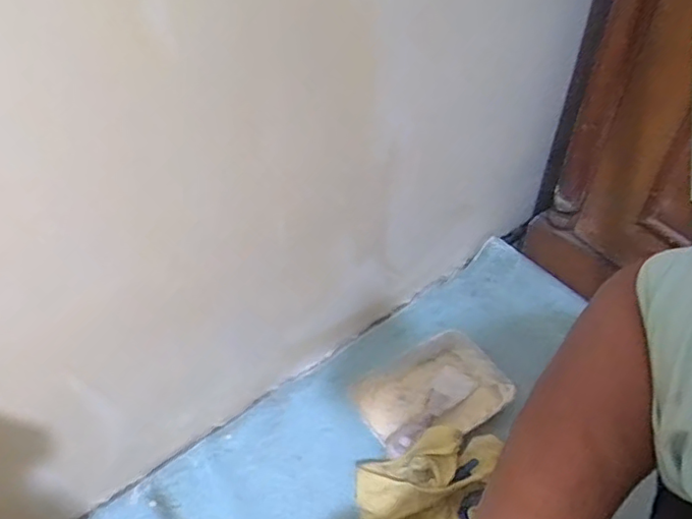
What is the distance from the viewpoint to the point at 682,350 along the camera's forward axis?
11.91 inches

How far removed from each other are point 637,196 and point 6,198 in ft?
2.04

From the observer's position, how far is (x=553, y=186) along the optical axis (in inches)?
31.00

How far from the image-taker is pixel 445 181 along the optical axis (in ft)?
2.52

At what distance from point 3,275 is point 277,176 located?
0.836ft

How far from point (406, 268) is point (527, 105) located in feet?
0.83

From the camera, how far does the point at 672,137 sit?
605 mm

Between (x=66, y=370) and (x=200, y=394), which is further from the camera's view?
(x=200, y=394)

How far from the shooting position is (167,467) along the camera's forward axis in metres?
0.68

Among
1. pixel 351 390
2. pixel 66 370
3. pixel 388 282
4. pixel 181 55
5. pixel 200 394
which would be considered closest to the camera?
pixel 181 55

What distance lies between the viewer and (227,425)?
27.98 inches

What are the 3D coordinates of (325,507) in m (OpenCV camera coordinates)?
(-0.022, 0.263, 0.650)

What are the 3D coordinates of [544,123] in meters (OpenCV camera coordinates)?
(0.251, -0.172, 0.772)

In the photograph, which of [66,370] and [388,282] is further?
[388,282]

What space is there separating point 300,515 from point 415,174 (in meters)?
0.40

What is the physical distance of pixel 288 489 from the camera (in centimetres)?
66.8

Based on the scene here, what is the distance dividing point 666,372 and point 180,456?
54.2cm

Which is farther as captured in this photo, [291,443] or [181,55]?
[291,443]

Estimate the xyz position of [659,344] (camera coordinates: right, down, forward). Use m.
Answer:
(0.163, 0.044, 0.318)

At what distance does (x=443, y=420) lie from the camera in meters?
0.69

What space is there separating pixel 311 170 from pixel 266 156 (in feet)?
0.21

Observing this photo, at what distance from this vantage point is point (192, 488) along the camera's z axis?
2.173ft

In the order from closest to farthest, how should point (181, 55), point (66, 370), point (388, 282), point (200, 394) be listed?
point (181, 55) → point (66, 370) → point (200, 394) → point (388, 282)
